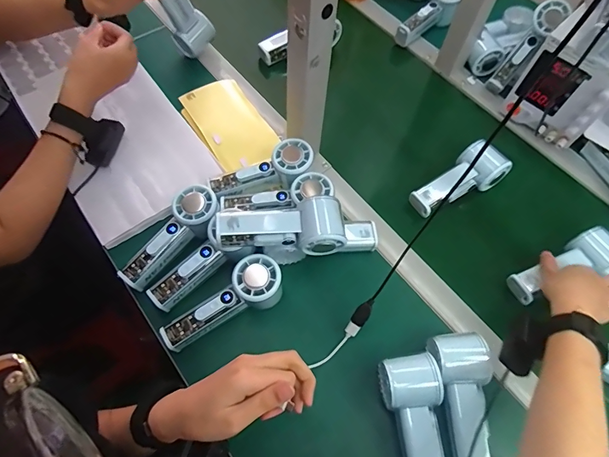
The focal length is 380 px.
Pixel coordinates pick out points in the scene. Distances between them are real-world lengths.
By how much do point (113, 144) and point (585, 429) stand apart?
0.62 m

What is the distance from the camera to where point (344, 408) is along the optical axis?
0.45 metres

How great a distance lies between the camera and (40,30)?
0.65 meters

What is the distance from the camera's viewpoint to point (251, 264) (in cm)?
46.0

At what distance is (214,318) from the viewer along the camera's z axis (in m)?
0.46

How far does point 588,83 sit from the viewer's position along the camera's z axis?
0.55 metres

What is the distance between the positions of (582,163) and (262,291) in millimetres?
559

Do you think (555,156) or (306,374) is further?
(555,156)

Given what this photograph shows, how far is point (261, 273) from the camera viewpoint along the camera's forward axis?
1.496ft

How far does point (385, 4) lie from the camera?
2.731 ft

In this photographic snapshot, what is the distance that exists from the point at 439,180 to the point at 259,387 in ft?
1.35

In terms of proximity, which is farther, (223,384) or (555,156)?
(555,156)

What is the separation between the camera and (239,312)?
480 millimetres

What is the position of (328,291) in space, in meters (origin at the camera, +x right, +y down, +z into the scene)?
(0.033, 0.086, 0.528)

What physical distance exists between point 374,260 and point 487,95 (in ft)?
1.34

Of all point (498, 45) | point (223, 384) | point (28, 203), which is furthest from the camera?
point (498, 45)

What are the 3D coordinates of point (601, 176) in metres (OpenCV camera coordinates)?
(0.467, -0.081, 0.605)

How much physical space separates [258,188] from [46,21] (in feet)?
1.54

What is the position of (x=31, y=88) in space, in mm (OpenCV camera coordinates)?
(-453, -232, 638)

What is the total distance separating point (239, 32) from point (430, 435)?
100.3cm

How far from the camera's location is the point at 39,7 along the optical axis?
61.7cm

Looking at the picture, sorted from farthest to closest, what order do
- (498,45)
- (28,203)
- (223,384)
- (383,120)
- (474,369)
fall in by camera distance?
(383,120) → (498,45) → (28,203) → (474,369) → (223,384)

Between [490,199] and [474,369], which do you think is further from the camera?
[490,199]
